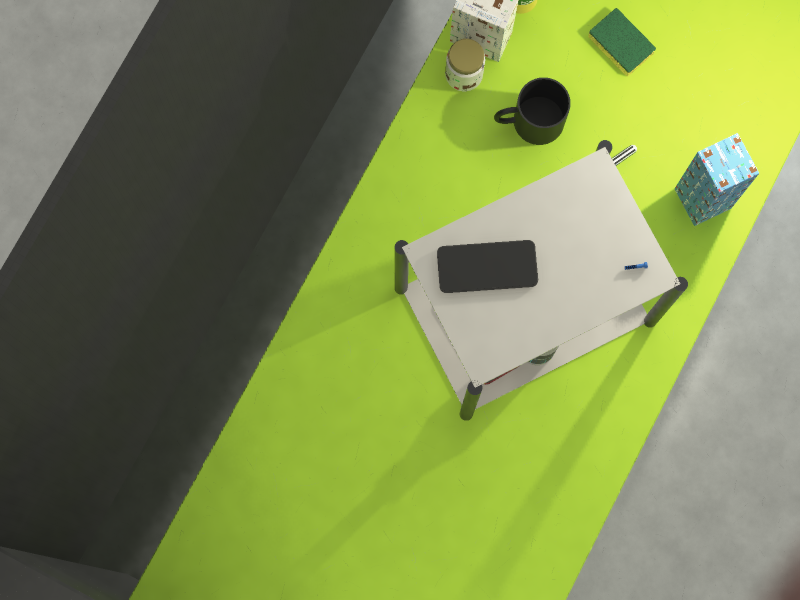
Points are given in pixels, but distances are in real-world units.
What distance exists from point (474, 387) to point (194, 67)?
2.069 ft

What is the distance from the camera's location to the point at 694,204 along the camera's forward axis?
2706 millimetres

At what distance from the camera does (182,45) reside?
2.361 metres

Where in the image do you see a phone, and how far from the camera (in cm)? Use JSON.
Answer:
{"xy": [487, 266], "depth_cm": 243.7}

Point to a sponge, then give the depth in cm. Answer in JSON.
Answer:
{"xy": [621, 42], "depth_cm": 280.0}

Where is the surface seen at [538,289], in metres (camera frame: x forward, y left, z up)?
(2.439, -0.203, 0.015)

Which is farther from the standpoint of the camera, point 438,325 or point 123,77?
point 438,325

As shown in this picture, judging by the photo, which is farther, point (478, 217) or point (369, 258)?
point (369, 258)

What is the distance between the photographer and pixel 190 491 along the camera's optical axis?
267.6 cm

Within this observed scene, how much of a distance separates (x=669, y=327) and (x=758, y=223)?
96.5 cm

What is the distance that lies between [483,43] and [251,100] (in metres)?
0.431

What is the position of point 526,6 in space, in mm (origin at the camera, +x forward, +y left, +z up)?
(2807, -213, 495)

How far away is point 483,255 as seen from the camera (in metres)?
2.440

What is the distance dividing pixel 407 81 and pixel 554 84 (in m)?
0.983

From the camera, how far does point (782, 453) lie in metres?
3.513

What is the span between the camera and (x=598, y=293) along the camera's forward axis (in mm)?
2438

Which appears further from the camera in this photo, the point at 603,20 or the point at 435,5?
the point at 435,5

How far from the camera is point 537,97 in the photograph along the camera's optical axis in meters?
2.803

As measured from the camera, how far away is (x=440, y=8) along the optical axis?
3.705m
